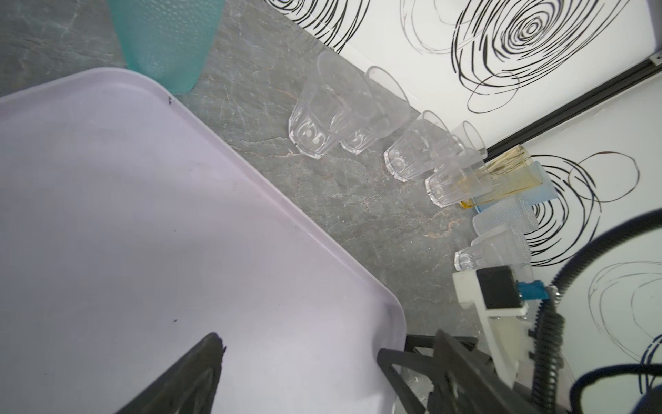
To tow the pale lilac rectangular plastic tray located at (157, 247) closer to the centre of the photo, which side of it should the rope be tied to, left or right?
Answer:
right
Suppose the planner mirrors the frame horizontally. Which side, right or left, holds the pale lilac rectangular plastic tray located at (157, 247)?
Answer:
right
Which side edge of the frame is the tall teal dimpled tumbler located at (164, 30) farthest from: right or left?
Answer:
right
